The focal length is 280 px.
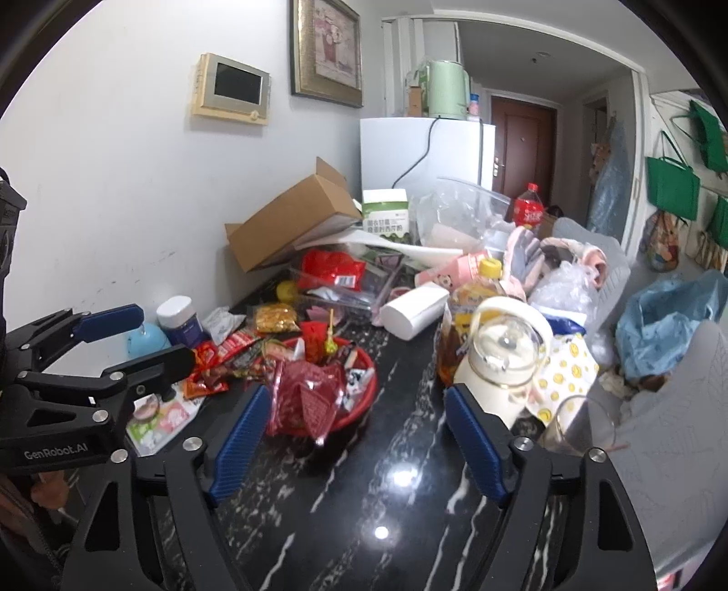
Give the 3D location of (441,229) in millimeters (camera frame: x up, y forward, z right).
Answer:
(196, 638, 202)

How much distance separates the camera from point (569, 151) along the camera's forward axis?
2118mm

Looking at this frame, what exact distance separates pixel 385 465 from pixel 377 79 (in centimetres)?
164.2

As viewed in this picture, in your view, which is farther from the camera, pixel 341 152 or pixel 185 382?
pixel 341 152

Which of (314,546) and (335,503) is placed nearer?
(314,546)

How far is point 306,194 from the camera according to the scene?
470 millimetres

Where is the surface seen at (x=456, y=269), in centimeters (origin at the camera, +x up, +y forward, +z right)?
(8.5, 55.1, 20.2)

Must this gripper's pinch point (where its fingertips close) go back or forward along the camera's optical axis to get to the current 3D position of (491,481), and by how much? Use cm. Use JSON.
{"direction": "back", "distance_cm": 6.2}

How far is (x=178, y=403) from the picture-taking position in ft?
1.222

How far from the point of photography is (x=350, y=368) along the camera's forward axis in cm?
35.3

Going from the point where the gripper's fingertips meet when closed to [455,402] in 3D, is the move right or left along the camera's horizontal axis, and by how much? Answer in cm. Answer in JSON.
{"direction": "right", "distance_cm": 3.8}

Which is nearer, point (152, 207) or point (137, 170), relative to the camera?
point (137, 170)

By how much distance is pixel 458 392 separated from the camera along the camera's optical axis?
0.351ft

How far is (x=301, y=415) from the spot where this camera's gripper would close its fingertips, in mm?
177

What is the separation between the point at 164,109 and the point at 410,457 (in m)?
0.710

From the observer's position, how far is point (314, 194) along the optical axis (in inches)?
18.41

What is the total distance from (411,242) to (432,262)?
0.532 feet

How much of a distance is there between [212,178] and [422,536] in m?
0.708

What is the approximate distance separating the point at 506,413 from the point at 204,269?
24.01 inches

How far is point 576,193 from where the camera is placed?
2.149m

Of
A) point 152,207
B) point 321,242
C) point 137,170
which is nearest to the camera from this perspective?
point 137,170

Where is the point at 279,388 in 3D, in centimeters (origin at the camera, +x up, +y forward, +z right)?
(-9.0, 31.0, -9.2)

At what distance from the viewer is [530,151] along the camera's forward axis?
264.2cm

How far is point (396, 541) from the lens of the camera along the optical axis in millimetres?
222

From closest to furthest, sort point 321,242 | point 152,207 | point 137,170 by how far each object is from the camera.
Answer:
1. point 137,170
2. point 152,207
3. point 321,242

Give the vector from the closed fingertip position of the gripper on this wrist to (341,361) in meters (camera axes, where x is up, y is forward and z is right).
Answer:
(-0.029, 0.223, -0.023)

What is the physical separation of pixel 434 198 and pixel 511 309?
1.539 feet
